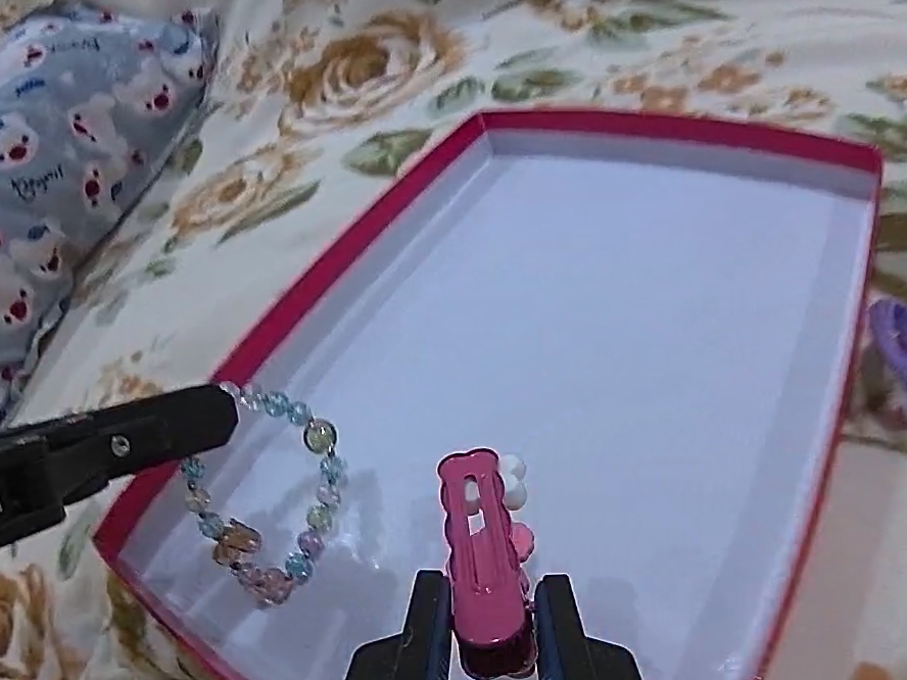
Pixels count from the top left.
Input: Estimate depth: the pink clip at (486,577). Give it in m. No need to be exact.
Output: About 0.12 metres from the camera.
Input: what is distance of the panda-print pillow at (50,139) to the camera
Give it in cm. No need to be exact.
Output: It's 45 centimetres away.
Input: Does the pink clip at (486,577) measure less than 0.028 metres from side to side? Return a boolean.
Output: True
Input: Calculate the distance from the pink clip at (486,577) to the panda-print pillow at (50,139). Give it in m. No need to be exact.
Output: Roughly 0.62 metres in a straight line.
